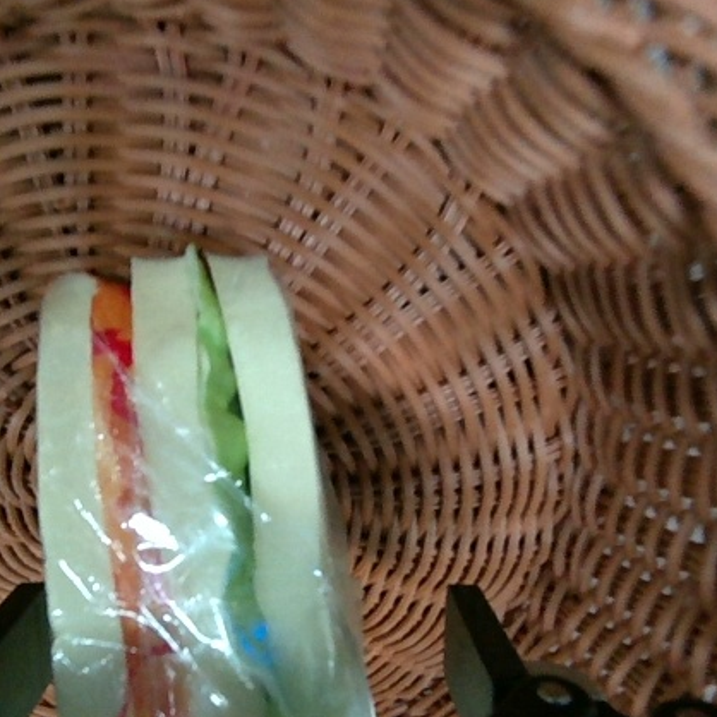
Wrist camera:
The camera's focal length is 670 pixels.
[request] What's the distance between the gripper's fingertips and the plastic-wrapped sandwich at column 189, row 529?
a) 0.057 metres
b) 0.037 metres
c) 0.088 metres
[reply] a
